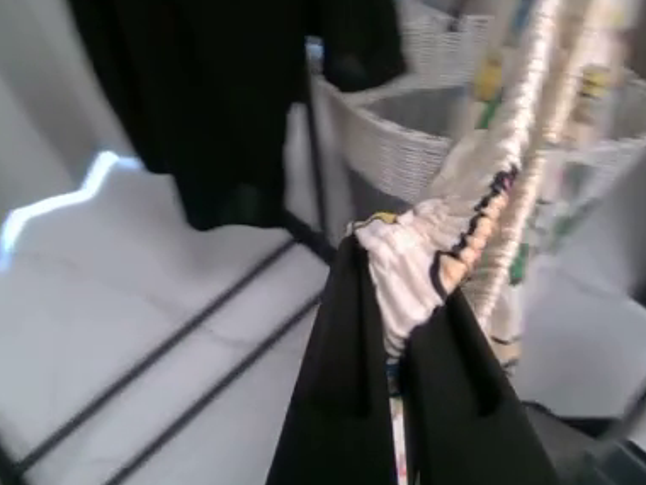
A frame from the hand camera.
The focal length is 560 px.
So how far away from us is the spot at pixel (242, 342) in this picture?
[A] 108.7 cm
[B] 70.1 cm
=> [A]
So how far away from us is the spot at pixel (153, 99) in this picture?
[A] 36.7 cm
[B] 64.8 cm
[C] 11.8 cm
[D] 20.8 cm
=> [B]
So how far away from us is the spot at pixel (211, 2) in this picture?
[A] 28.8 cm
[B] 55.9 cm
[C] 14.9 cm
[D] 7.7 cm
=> [B]
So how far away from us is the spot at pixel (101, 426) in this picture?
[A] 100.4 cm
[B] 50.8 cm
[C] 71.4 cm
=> [A]
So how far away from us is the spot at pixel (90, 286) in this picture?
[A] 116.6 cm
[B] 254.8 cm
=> [A]
